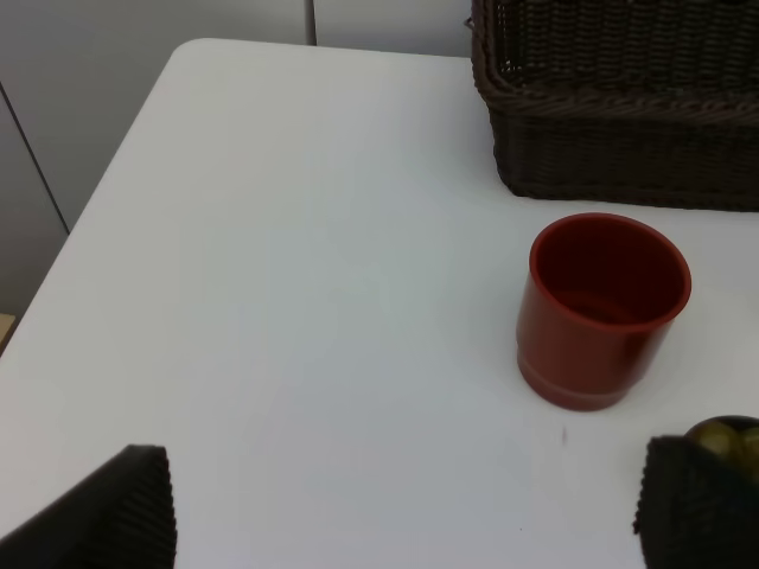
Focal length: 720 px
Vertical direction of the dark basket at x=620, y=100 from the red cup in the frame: up
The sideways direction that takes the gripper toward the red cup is right.
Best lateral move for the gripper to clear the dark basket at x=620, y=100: left.
